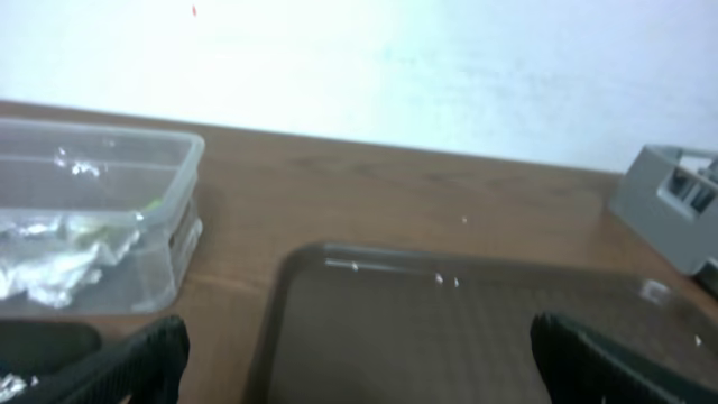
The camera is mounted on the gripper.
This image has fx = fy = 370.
**Judging from the image, how far is the spot at (482, 88) from the spot at (373, 116)?
[1] 177 mm
[2] 46 mm
[3] 90 mm**
1

**I'd like the distance from the camera to the spot at (670, 272).
[1] 690 mm
[2] 424 mm**
2

**The spot at (92, 251) — depth?
[1] 80 mm
[2] 140 mm
[3] 244 mm**
3

**How far back from the lens is the spot at (321, 237)?
[1] 385 mm
[2] 250 mm
[3] 594 mm**
1

**how much farther is the spot at (482, 88) compared to the spot at (209, 364)
[1] 316 mm
[2] 116 mm
[3] 71 mm
[4] 192 mm**
1

**If you stretched a string from the spot at (92, 251) straight to the spot at (670, 272), how long would it be?
[1] 576 mm
[2] 314 mm**
1

**Where along the depth axis is the spot at (373, 116), counting from the camera?
[1] 586 mm
[2] 1143 mm
[3] 2230 mm**
1

**distance camera the spot at (111, 263)
[1] 116 mm
[2] 1160 mm
[3] 250 mm
[4] 539 mm**
3

